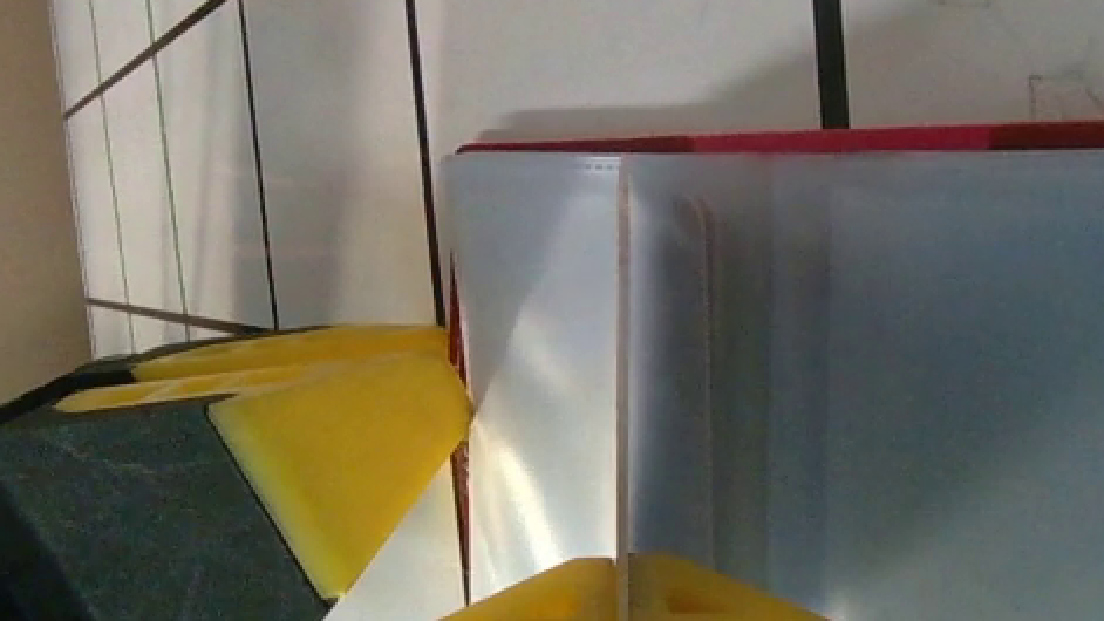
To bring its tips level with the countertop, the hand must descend 34 mm.
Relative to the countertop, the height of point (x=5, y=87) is 18 mm.
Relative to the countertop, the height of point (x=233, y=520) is 52 mm.
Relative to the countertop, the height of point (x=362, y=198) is 0 mm.
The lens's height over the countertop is 89 mm.
